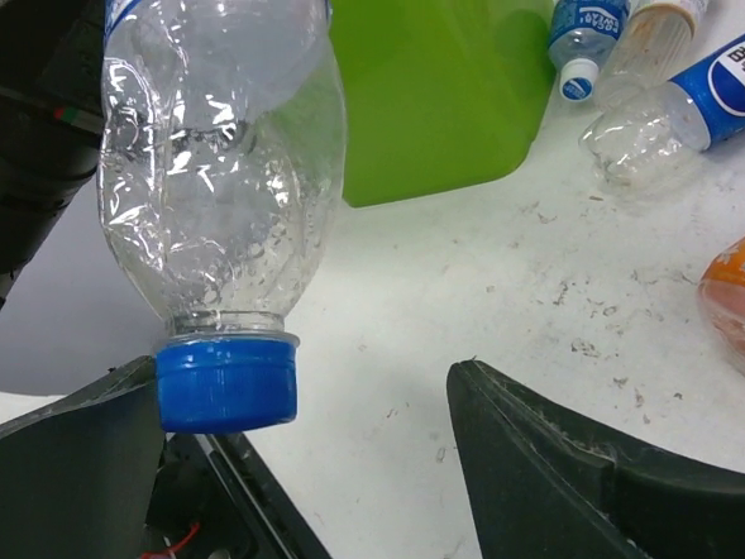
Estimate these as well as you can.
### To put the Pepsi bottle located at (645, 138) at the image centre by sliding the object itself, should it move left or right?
left

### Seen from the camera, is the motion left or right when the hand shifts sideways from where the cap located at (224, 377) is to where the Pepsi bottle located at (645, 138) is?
right

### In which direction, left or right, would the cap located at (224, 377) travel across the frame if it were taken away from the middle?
left

